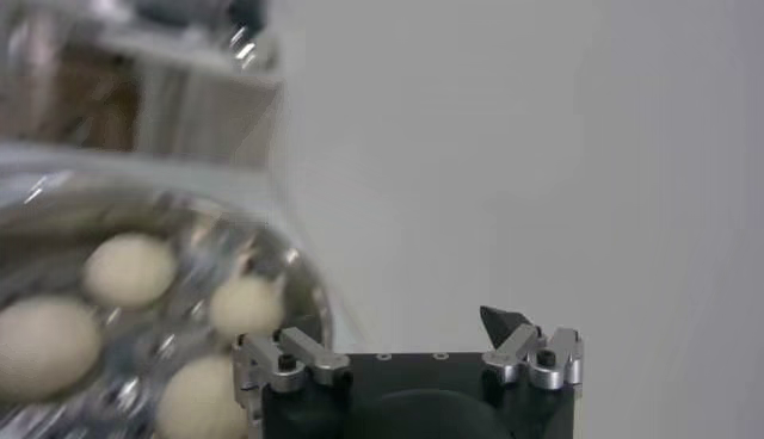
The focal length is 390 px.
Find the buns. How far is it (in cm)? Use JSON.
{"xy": [125, 269], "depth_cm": 37.3}
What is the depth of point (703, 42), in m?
0.321
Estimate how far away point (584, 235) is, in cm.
39.5
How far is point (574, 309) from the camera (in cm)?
40.5
